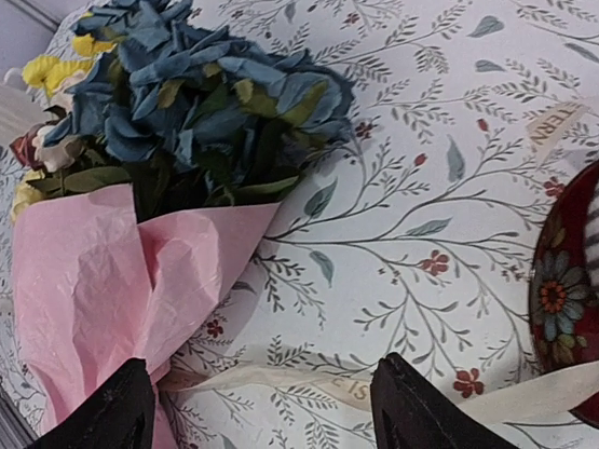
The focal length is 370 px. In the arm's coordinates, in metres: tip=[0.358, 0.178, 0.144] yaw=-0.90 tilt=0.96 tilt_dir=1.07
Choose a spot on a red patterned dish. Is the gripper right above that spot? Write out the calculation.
Red patterned dish: at (563, 305)
Where the gripper would land: (371, 350)
Error right in the picture ≈ 0.118 m
Error up in the picture ≈ 0.006 m
Picture right, in the arm's axes = (cos(yaw), sin(yaw)) = (cos(-0.90), sin(-0.90)) = (0.622, -0.783)
Picture up, in the arm's axes = (-sin(yaw), cos(yaw)) = (0.783, 0.622)
Move = error right * picture right + error up * picture up = 0.118 * (0.622, -0.783) + 0.006 * (0.783, 0.622) = (0.078, -0.089) m
Target = tip + move = (0.358, 0.178) + (0.078, -0.089) = (0.436, 0.089) m
Distance to move = sqrt(0.078^2 + (-0.089)^2) = 0.118 m
Lined up (within 0.02 m)? 0.118 >= 0.02, so no
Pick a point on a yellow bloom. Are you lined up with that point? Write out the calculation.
Yellow bloom: at (36, 70)
Where the gripper would land: (371, 350)
Error right in the picture ≈ -0.287 m
Error up in the picture ≈ 0.274 m
Picture right, in the arm's axes = (cos(yaw), sin(yaw)) = (cos(-0.90), sin(-0.90)) = (0.622, -0.783)
Picture up, in the arm's axes = (-sin(yaw), cos(yaw)) = (0.783, 0.622)
Move = error right * picture right + error up * picture up = -0.287 * (0.622, -0.783) + 0.274 * (0.783, 0.622) = (0.036, 0.395) m
Target = tip + move = (0.358, 0.178) + (0.036, 0.395) = (0.394, 0.573) m
Distance to move = sqrt(0.036^2 + 0.395^2) = 0.397 m
Lined up (within 0.02 m)? 0.397 >= 0.02, so no
